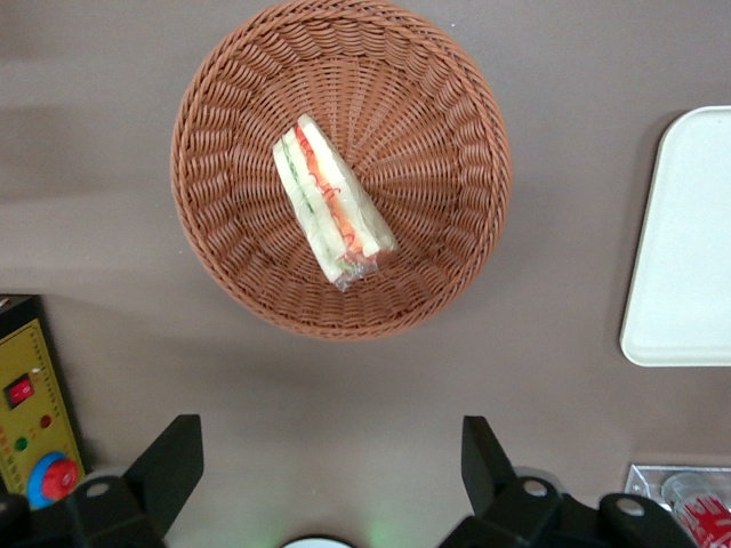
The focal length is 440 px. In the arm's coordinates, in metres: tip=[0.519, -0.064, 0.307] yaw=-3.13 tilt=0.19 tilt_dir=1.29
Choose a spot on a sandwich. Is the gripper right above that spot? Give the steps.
Sandwich: at (332, 206)
Going straight down, the gripper lands at: (363, 268)
Gap right in the picture ≈ -0.026 m
Gap up in the picture ≈ 0.042 m
Picture right, in the arm's axes = (cos(yaw), sin(yaw)) = (cos(-3.13), sin(-3.13)) = (-1.000, -0.012)
Picture up, in the arm's axes = (-sin(yaw), cos(yaw)) = (0.012, -1.000)
Move = gap right × picture right + gap up × picture up = -0.026 × (-1.000, -0.012) + 0.042 × (0.012, -1.000) = (0.027, -0.042) m
Goal = tip + move = (0.519, -0.064) + (0.027, -0.042) = (0.546, -0.106) m
Distance to move = √(0.027² + (-0.042)²) = 0.050 m
Lined up (within 0.02 m)? 0.050 ≥ 0.02, so no
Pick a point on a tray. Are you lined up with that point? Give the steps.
Tray: at (685, 252)
Going straight down, the gripper lands at: (363, 268)
Gap right in the picture ≈ 0.317 m
Gap up in the picture ≈ -0.026 m (measured in the arm's xy plane; from this camera angle, the point appears above the landing spot)
Picture right, in the arm's axes = (cos(yaw), sin(yaw)) = (cos(-3.13), sin(-3.13)) = (-1.000, -0.012)
Picture up, in the arm's axes = (-sin(yaw), cos(yaw)) = (0.012, -1.000)
Move = gap right × picture right + gap up × picture up = 0.317 × (-1.000, -0.012) + (-0.026) × (0.012, -1.000) = (-0.317, 0.022) m
Goal = tip + move = (0.519, -0.064) + (-0.317, 0.022) = (0.202, -0.042) m
Distance to move = √((-0.317)² + 0.022²) = 0.318 m
Lined up (within 0.02 m)? 0.318 ≥ 0.02, so no
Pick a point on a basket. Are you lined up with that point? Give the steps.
Basket: at (457, 127)
Going straight down, the gripper lands at: (363, 268)
Gap right in the picture ≈ 0.078 m
Gap up in the picture ≈ 0.097 m
Picture right, in the arm's axes = (cos(yaw), sin(yaw)) = (cos(-3.13), sin(-3.13)) = (-1.000, -0.012)
Picture up, in the arm's axes = (-sin(yaw), cos(yaw)) = (0.012, -1.000)
Move = gap right × picture right + gap up × picture up = 0.078 × (-1.000, -0.012) + 0.097 × (0.012, -1.000) = (-0.077, -0.098) m
Goal = tip + move = (0.519, -0.064) + (-0.077, -0.098) = (0.442, -0.162) m
Distance to move = √((-0.077)² + (-0.098)²) = 0.125 m
Lined up (within 0.02 m)? 0.125 ≥ 0.02, so no
